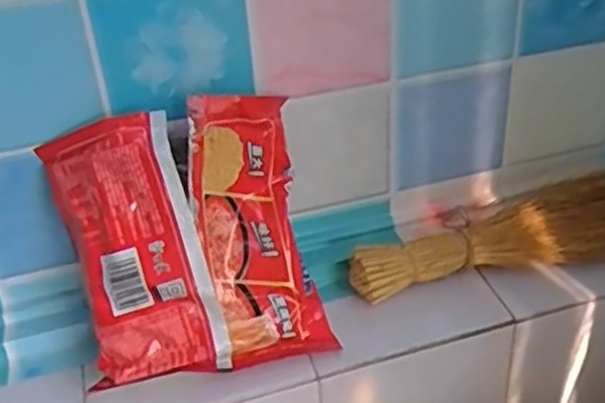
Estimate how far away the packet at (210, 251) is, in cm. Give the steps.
Edges: (155, 110), (216, 371)
True size ≈ 17.5 cm
Size in the image = √((216 − 155)² + (371 − 110)²) = 268 px
Focal length ≈ 710 px
Depth = focal length × true size / size in the image = 710 × 17.5 / 268 = 46.4 cm
